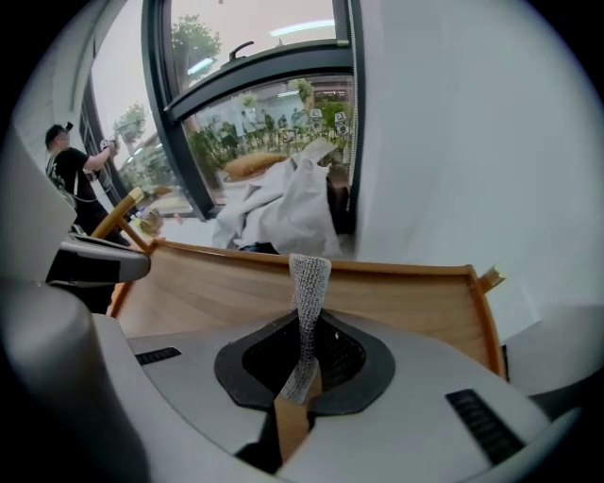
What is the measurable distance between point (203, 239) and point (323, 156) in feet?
2.577

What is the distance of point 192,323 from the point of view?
14.3 centimetres

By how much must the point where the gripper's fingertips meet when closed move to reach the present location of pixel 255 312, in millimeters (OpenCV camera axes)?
(-56, 33, 45)

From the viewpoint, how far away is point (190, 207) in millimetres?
898

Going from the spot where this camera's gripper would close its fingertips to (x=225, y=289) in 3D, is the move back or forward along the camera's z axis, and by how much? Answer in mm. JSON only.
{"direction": "forward", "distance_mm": 68}

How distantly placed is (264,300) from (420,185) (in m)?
0.331

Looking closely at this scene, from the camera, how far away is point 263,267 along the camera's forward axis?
0.191 meters

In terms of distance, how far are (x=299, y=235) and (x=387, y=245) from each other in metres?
0.228

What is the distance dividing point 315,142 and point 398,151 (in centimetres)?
57.6

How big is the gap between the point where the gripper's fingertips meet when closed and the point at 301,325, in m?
0.019

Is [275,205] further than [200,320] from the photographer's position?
Yes

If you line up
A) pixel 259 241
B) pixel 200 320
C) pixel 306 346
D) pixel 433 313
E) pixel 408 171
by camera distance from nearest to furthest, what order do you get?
pixel 306 346, pixel 433 313, pixel 200 320, pixel 408 171, pixel 259 241

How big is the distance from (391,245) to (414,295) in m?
0.226

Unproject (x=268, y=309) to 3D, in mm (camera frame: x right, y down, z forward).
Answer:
(-47, 82, 153)

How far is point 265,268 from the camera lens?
19.0 centimetres

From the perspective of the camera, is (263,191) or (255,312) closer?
(255,312)

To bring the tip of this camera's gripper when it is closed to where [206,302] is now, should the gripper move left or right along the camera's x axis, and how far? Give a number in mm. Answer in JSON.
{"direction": "left", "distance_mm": 134}

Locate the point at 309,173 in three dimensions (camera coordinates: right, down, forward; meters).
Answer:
(0.001, -0.173, 0.350)

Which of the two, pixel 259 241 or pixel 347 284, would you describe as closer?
pixel 347 284

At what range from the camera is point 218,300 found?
0.164 m

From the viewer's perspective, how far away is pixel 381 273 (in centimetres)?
15.7

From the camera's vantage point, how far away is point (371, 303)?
0.144 m

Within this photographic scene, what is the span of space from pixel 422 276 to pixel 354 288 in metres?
0.089

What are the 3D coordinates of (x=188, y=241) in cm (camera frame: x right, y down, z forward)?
(-72.9, 0.8, 71.5)

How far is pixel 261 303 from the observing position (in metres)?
0.159

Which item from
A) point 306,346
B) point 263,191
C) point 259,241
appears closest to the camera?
point 306,346

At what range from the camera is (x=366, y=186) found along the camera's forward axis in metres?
0.341
